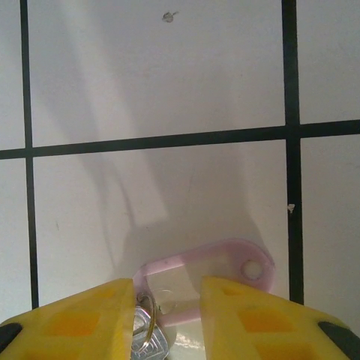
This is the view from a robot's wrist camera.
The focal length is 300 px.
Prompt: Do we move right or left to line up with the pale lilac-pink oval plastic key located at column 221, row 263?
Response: right

